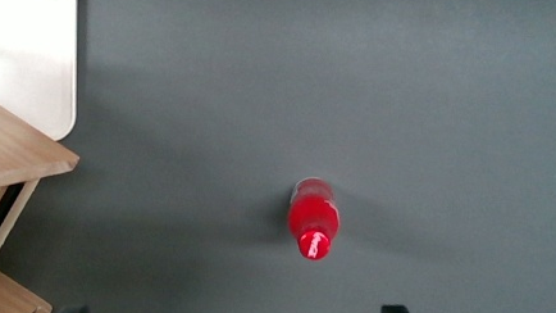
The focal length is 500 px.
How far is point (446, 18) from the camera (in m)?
0.57
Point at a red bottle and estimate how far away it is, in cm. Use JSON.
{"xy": [313, 212], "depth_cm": 47.6}
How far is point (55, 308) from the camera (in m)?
0.66
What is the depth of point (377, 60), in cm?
58.6
